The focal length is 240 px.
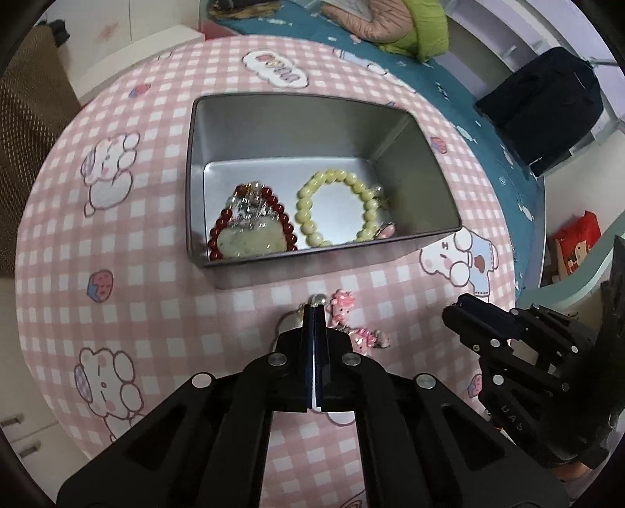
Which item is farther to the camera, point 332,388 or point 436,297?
point 436,297

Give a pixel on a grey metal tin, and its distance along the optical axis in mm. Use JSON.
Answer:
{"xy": [219, 270], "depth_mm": 88}

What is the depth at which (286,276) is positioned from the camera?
136mm

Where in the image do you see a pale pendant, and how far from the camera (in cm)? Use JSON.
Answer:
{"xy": [250, 235], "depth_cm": 14.5}

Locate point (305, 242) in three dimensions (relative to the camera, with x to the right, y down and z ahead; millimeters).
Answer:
(-5, -6, 162)

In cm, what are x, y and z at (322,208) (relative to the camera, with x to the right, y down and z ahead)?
(0.7, -3.2, 17.4)

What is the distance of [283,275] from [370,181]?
117mm

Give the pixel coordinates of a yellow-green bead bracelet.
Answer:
(336, 211)

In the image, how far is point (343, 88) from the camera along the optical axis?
0.751 ft

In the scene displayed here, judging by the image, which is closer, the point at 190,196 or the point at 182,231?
the point at 190,196

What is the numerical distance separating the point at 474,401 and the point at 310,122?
0.962 ft

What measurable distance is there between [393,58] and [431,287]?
1248 millimetres

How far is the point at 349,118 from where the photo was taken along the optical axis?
0.469 ft

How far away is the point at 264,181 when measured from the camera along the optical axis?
0.167 m

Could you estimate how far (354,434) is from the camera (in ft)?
0.441

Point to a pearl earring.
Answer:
[319,300]

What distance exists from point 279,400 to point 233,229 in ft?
0.350

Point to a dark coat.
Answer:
(547,102)

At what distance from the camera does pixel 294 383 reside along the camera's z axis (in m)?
0.071

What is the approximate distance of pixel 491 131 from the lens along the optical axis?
37.66 inches

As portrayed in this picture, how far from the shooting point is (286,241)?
154mm
